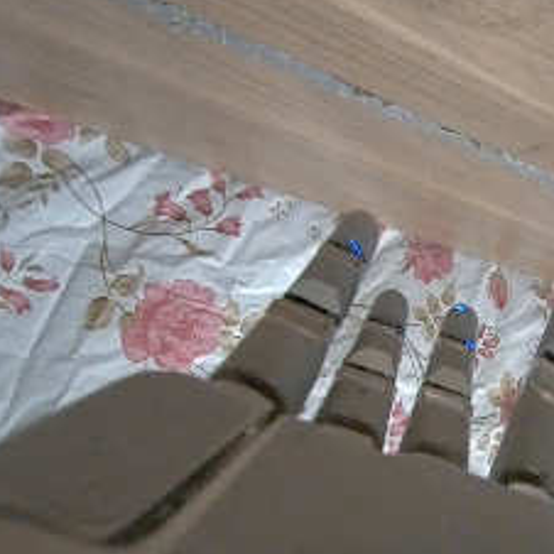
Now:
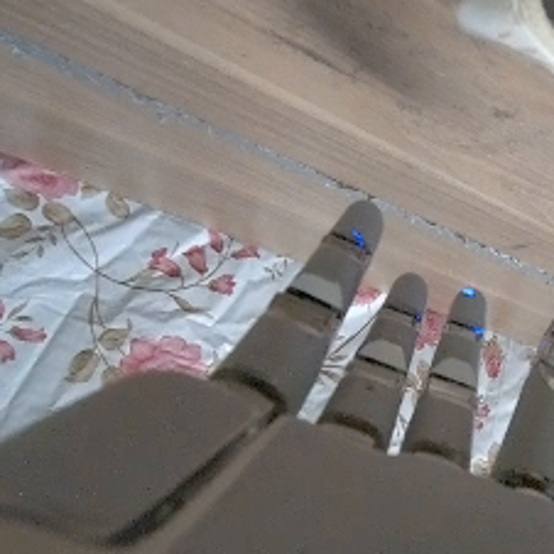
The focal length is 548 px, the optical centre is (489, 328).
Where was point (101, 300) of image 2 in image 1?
[110, 246]
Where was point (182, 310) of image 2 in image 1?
[192, 253]
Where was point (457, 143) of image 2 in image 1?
[483, 21]
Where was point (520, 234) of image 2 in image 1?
[538, 131]
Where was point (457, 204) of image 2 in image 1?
[476, 101]
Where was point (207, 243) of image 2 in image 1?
[209, 185]
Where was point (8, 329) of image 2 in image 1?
[21, 280]
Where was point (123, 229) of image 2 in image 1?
[125, 173]
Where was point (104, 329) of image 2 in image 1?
[116, 275]
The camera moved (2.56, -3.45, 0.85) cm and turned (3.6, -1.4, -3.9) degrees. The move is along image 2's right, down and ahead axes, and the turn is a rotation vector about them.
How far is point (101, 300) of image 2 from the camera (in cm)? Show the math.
Match in image 1: (110, 246)
Lens distortion: small, but non-square pixels can throw off triangulation
Depth by eye ~ 48.1 cm
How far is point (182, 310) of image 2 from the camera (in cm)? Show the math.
Match in image 1: (192, 253)
Lens distortion: small, but non-square pixels can throw off triangulation
Depth by eye ~ 51.2 cm
